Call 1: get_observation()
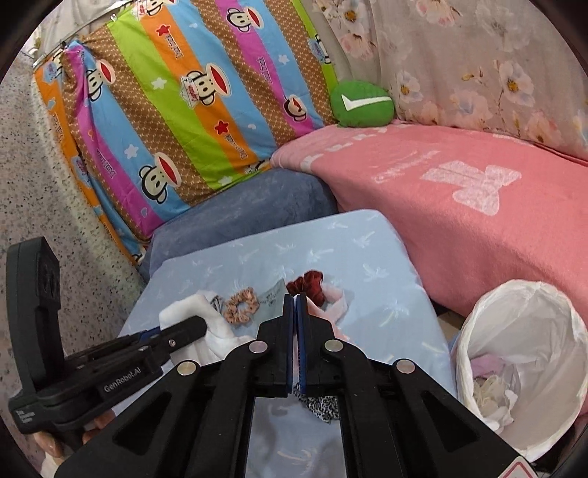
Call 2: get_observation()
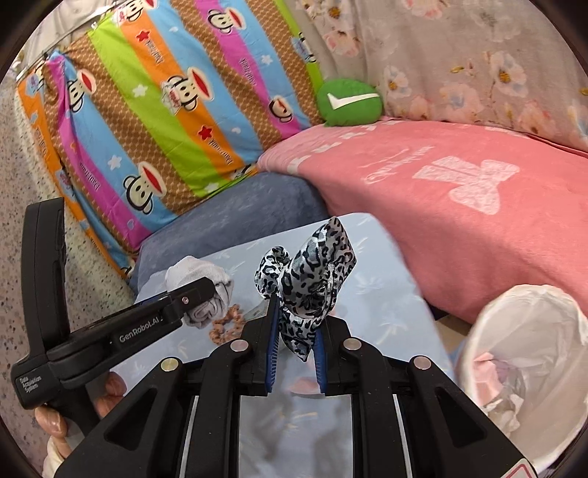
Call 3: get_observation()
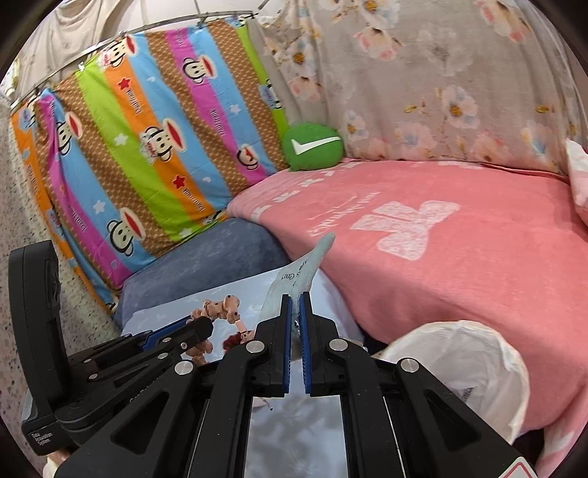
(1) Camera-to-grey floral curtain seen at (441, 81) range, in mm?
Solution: 536 mm.
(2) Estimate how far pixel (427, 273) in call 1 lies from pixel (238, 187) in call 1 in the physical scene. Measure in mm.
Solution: 879 mm.
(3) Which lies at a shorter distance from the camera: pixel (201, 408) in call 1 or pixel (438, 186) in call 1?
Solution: Pixel (201, 408) in call 1.
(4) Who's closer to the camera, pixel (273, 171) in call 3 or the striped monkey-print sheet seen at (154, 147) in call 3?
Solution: The striped monkey-print sheet seen at (154, 147) in call 3.
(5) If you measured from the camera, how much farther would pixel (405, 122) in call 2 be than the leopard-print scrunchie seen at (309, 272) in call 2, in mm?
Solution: 763 mm.
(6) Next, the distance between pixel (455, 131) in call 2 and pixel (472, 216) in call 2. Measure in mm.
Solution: 563 mm.
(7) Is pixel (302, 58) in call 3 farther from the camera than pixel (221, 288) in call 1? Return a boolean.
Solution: True
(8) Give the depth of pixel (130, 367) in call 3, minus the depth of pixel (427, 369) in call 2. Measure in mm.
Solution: 29 mm.
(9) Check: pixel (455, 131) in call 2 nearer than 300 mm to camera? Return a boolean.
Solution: False
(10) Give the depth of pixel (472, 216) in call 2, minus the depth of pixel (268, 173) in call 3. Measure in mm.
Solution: -962 mm.
